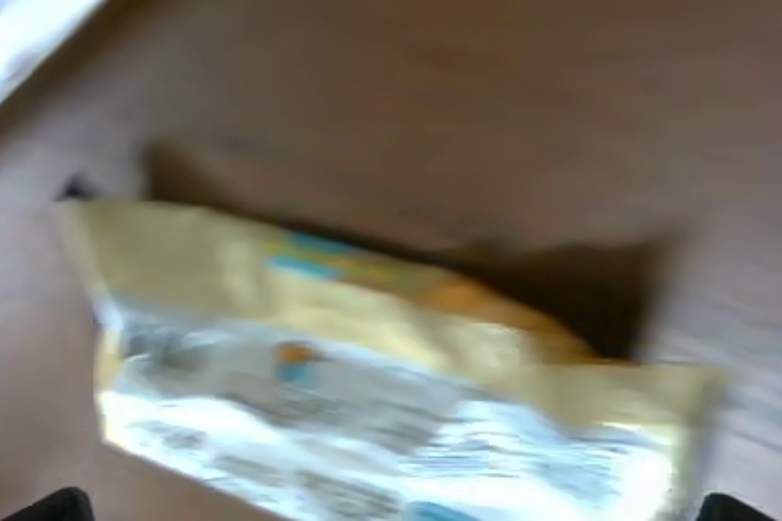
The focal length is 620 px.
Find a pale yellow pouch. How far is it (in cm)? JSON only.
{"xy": [328, 377], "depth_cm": 19.1}
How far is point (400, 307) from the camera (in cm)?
18.7
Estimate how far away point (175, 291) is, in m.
0.189
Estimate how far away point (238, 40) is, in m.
0.180
